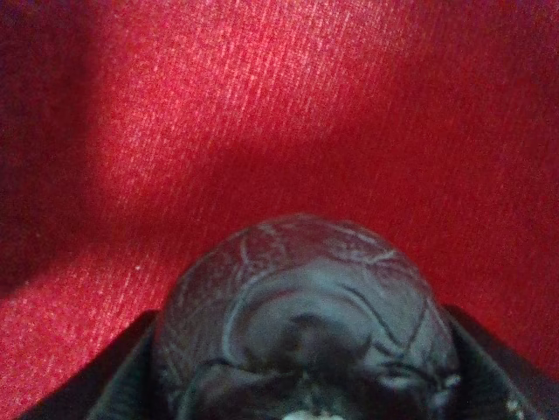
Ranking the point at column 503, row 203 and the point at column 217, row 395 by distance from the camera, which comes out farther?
the point at column 503, row 203
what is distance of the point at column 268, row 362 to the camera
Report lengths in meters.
~0.080 m
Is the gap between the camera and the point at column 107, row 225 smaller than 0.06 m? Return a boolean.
false
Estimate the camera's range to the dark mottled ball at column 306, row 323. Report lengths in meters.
~0.082 m
